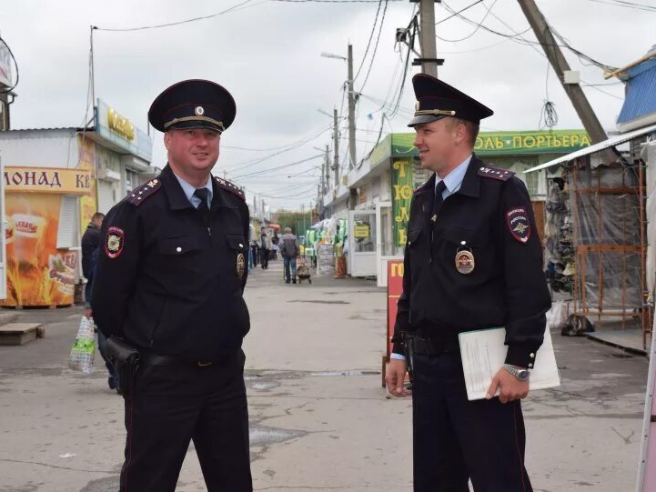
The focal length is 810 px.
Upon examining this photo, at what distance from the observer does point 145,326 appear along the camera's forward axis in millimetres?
3149

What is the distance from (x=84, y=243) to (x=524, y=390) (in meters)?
7.09

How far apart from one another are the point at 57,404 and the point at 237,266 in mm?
5232

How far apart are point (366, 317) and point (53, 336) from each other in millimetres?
5810

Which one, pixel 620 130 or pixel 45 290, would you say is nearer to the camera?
pixel 620 130

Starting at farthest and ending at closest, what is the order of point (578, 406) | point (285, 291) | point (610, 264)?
point (285, 291) → point (610, 264) → point (578, 406)

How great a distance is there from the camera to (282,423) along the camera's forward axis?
6.96 metres

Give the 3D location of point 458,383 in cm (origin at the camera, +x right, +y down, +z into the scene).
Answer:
(51, 54, 316)

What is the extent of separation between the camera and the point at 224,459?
3281 millimetres

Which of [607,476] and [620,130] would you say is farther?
[620,130]

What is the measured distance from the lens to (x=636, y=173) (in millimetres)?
12145

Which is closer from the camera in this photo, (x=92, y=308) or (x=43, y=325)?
(x=92, y=308)

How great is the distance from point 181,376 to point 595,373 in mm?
7147

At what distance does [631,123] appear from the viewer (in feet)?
43.7

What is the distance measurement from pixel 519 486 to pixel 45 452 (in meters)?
4.11

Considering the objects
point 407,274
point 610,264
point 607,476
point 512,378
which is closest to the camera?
point 512,378

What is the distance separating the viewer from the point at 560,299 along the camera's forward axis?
14.5 metres

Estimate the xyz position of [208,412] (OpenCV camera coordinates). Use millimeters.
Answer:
(-475, 664, 3246)

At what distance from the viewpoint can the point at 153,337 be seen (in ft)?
10.2

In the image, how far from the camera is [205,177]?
3315 millimetres

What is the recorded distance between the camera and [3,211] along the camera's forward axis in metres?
13.4

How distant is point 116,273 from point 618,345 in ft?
30.6

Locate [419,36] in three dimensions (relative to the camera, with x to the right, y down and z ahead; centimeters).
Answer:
(183, -416, 1611)
